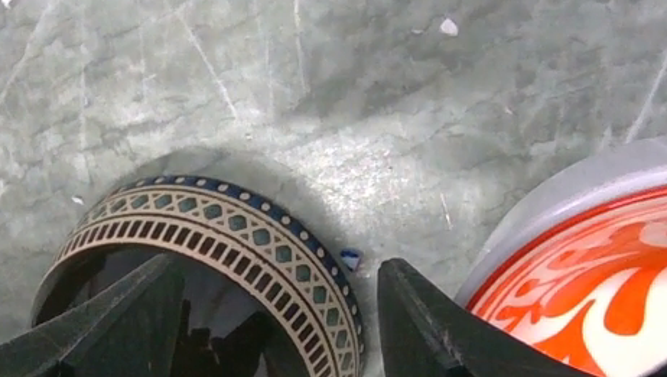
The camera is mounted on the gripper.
Q1. 8.2 cm — is the spot at pixel x=374, y=159 closer than that to the camera?
A1. No

Q2. How far back from the lens is the spot at pixel x=124, y=85 in centimeters?
A2. Roughly 19.1 cm

Q3. I need to know which of the spot at pixel x=158, y=88 and the spot at pixel x=467, y=48 is farther from the camera.
A3. The spot at pixel x=158, y=88

Q4. So how far away from us is the spot at pixel x=202, y=32 in this picture in centimeters?
A4. Roughly 17.8 cm

Q5. From this vantage point, how far off is the spot at pixel x=254, y=149 in centimeters?
A5. Roughly 18.9 cm

